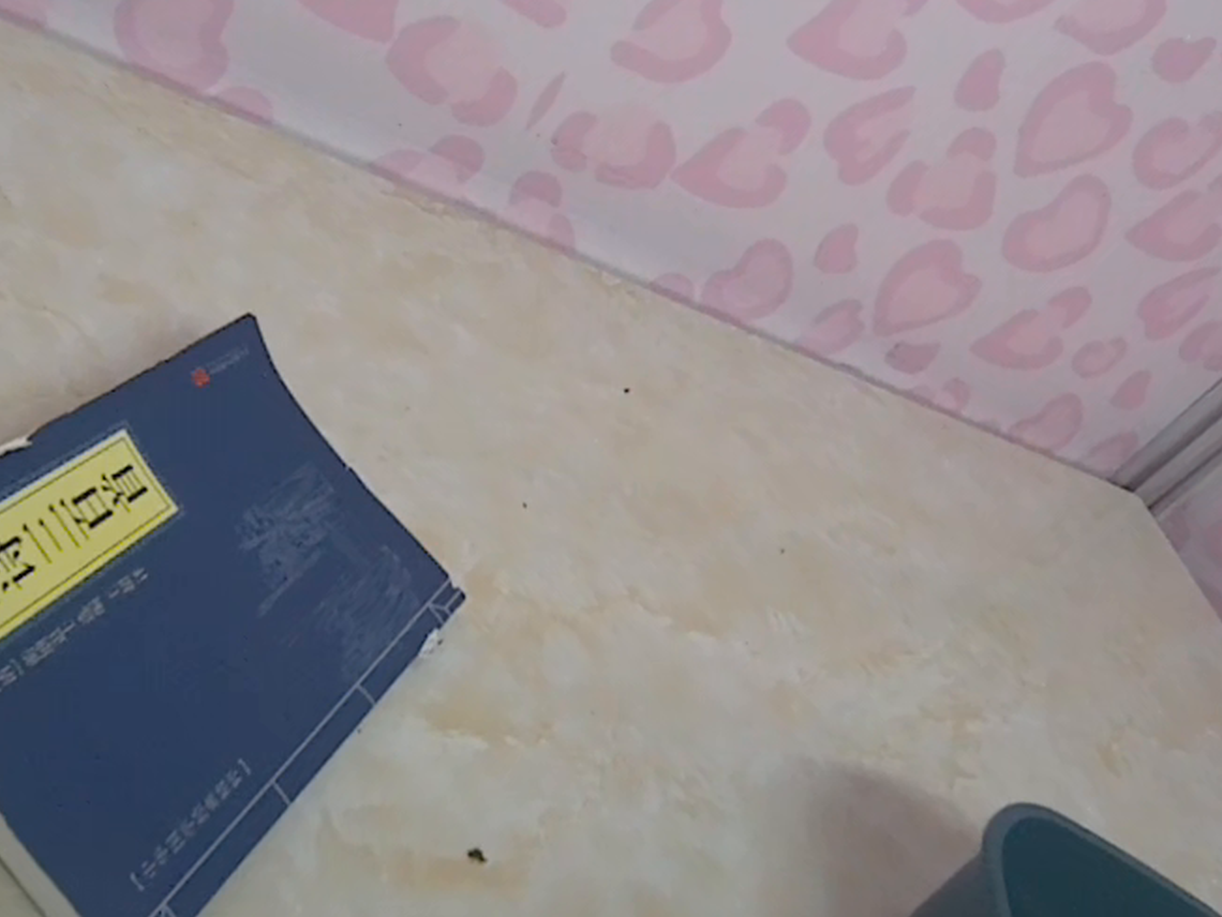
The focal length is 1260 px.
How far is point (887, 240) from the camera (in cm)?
79.1
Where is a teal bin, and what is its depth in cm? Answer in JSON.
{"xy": [1072, 891], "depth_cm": 47.6}
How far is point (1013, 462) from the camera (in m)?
0.855
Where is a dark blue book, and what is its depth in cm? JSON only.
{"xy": [135, 617], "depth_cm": 37.1}
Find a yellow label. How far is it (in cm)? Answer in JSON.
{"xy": [23, 556], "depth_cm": 35.6}
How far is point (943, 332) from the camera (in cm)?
85.5
